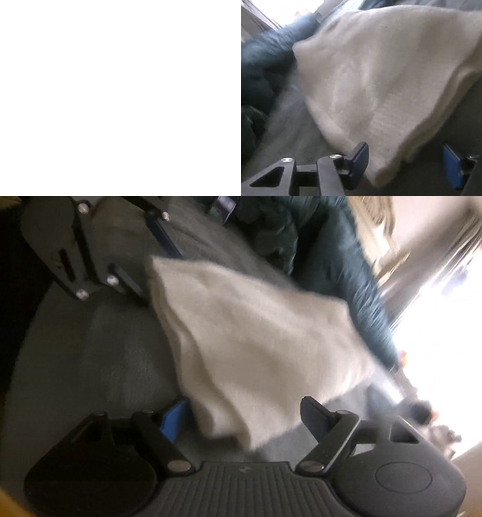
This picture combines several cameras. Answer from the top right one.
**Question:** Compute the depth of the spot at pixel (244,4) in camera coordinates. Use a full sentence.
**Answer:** Looking through the camera, the spot at pixel (244,4) is about 74.2 inches away.

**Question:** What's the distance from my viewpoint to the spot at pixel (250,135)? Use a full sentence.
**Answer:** The distance between the lens and the spot at pixel (250,135) is 19.6 inches.

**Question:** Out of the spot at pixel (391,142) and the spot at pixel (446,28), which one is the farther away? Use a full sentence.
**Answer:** Of the spot at pixel (391,142) and the spot at pixel (446,28), the more distant from the viewpoint is the spot at pixel (446,28).

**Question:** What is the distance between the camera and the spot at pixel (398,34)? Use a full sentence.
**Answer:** Along the camera's viewing axis, the spot at pixel (398,34) is 10.5 inches out.

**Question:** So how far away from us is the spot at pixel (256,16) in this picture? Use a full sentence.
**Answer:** Along the camera's viewing axis, the spot at pixel (256,16) is 76.3 inches out.

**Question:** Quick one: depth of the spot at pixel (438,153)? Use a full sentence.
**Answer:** The image puts the spot at pixel (438,153) at a depth of 6.2 inches.

